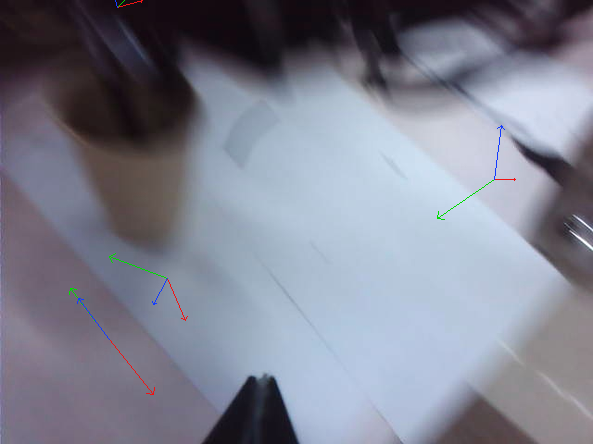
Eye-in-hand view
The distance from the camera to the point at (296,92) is 42 cm.
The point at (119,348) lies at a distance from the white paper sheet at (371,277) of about 17 cm.
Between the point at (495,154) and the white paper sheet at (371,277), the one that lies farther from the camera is the point at (495,154).
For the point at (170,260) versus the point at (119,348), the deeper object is the point at (170,260).
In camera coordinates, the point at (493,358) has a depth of 29 cm.
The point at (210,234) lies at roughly 29 cm from the camera.
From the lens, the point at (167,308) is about 26 cm away.
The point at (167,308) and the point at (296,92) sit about 25 cm from each other.
